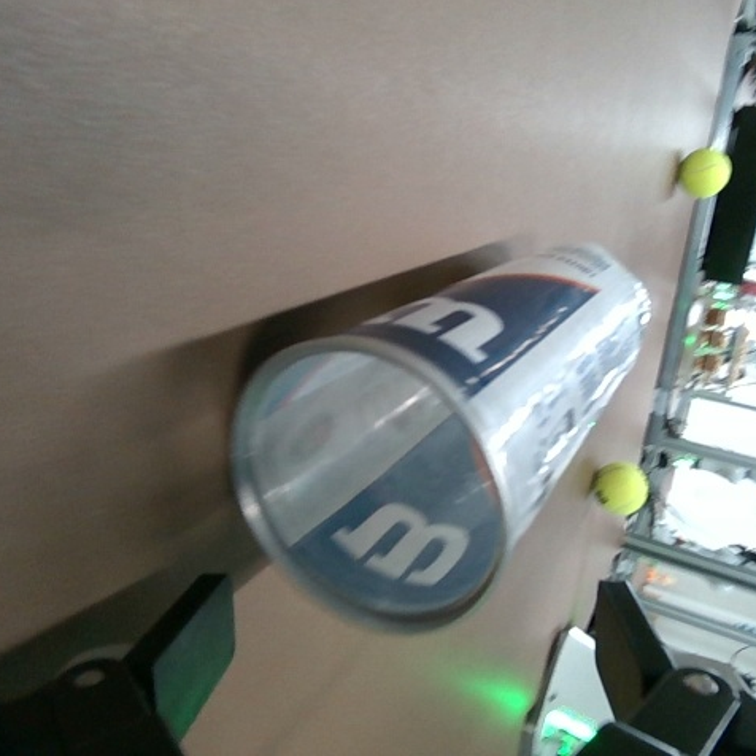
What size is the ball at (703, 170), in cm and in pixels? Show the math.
True size ≈ 6.3 cm
Endpoints: (689, 156), (721, 188)
Apparent size = √((721 - 689)² + (188 - 156)²) = 45 px
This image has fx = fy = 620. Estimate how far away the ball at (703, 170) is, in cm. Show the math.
Distance from the camera = focal length × true size / apparent size = 620 × 6.3 / 45 = 86.8 cm
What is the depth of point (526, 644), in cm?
60.9
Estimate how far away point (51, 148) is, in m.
0.099
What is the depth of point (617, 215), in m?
0.536
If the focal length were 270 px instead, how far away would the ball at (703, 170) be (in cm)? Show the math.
Distance from the camera = focal length × true size / apparent size = 270 × 6.3 / 45 = 37.8 cm
